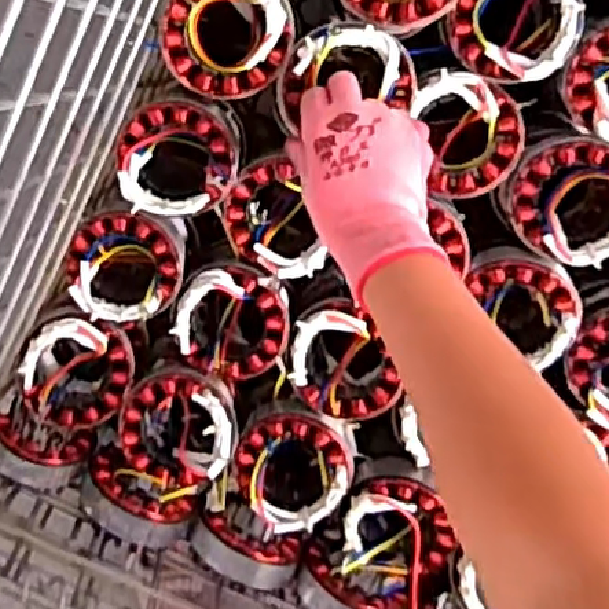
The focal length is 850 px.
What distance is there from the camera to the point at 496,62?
1.944ft

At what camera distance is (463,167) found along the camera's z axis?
2.053ft

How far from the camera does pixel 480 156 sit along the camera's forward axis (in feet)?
2.055

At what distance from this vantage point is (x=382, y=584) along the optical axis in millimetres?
702

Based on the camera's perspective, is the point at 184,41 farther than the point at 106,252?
No

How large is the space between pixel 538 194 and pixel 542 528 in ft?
1.038

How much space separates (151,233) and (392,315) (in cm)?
22.2

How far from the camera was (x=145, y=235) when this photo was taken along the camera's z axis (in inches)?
23.95

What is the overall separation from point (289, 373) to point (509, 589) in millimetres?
299

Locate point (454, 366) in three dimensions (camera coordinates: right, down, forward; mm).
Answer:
(67, 26, 420)

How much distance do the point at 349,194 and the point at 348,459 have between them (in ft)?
0.788

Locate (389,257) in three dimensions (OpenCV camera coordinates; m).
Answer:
(0.044, -0.028, 0.475)

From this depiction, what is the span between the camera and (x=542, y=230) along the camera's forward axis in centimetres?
62.7

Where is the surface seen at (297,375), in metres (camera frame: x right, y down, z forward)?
(-0.008, 0.049, 0.644)

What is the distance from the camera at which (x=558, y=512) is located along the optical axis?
0.358m

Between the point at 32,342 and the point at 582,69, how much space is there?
0.435m

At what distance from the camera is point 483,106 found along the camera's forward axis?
594 mm

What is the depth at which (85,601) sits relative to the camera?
0.605 meters

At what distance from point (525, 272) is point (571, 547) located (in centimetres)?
31.3
